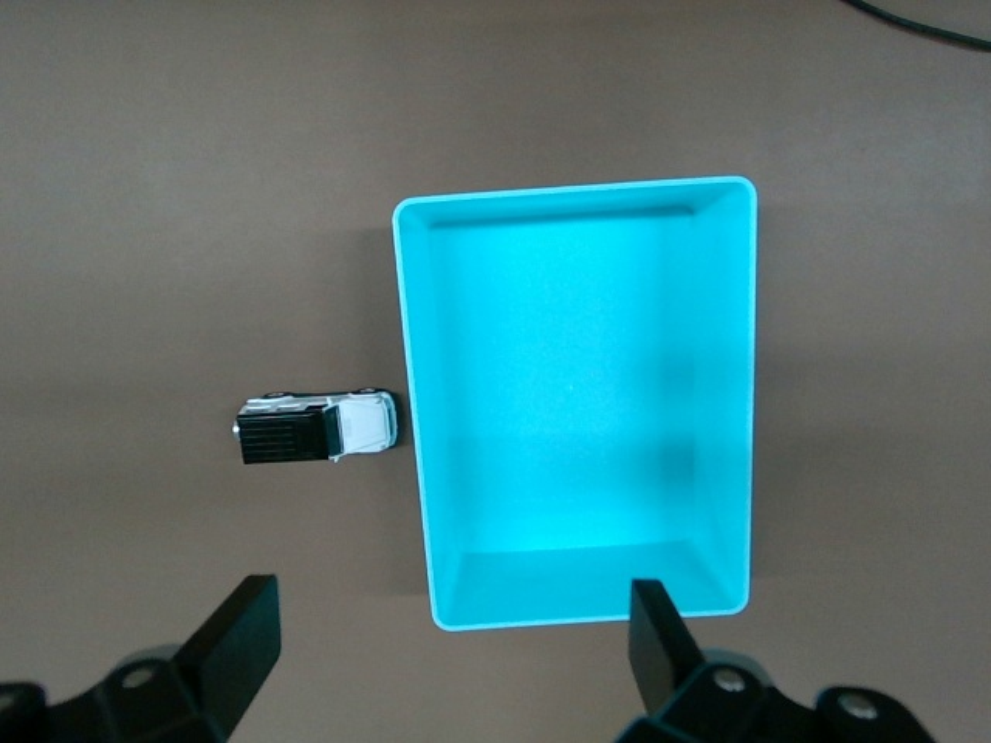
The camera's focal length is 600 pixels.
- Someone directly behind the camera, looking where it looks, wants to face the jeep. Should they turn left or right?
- Left
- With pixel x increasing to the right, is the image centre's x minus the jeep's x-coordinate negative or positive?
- Positive
